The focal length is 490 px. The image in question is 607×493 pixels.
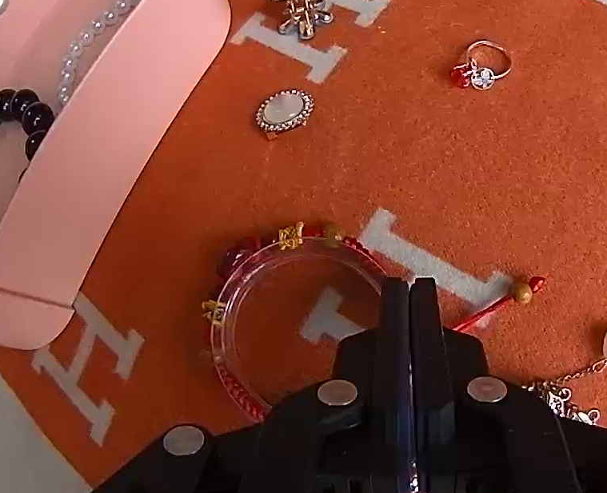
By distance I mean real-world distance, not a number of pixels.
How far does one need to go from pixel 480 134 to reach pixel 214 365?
11.0 cm

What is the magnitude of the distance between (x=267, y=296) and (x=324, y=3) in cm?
11.1

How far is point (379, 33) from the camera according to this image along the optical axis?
0.162 metres

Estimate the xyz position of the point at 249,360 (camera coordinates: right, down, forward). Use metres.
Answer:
(-0.017, 0.035, 0.148)

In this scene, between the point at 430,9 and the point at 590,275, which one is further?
the point at 430,9

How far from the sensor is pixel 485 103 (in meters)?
0.145

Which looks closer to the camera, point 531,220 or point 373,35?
point 531,220

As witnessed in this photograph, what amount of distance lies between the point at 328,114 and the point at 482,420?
0.373 ft

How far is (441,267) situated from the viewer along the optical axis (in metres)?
0.138

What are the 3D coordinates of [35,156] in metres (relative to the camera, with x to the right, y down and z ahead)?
(-0.082, -0.023, 0.131)

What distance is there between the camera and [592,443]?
0.068 meters

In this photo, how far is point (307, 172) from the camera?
15.7cm

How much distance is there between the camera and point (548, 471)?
0.198ft

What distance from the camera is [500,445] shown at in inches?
2.84

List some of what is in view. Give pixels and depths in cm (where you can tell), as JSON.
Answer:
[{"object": "clear bangle", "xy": [293, 330]}, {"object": "pink box", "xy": [77, 138], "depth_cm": 14.1}, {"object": "orange cloth", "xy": [541, 146], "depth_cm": 13.7}]

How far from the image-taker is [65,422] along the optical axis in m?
0.163

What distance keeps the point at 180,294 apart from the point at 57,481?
0.097 meters
